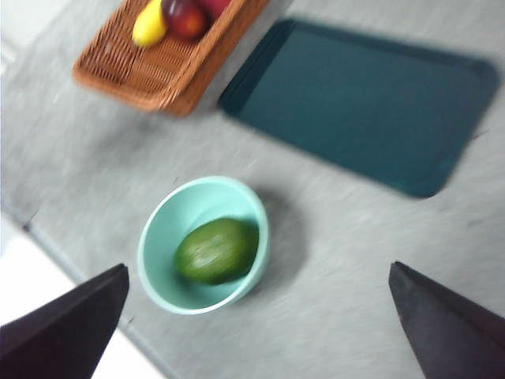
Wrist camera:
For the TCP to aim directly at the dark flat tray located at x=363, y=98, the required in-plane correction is 109 millimeters to the right and 25 millimeters up.
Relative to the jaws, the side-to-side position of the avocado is 37 millimeters to the left.
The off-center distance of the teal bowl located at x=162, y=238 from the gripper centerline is 91 millimeters to the left.
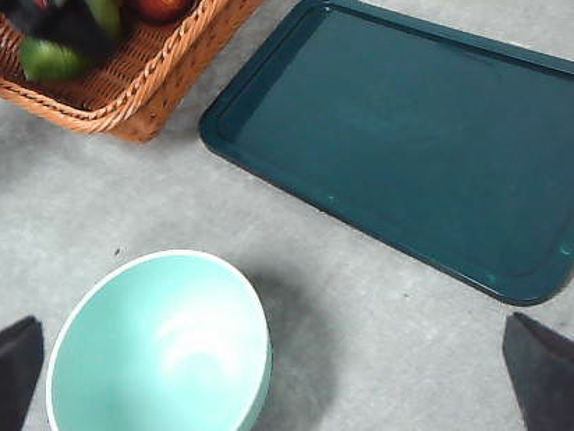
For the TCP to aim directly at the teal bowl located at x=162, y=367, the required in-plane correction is 66 millimeters to the left and 164 millimeters down.
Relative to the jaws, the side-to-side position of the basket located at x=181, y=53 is 63 millimeters to the left.
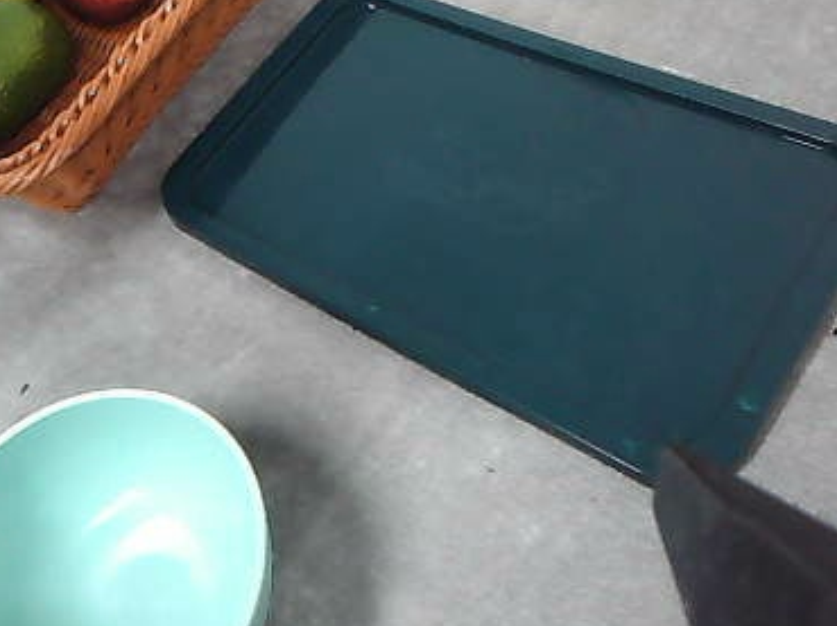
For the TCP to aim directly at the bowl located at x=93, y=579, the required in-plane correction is 68 millimeters to the left and 178 millimeters down.
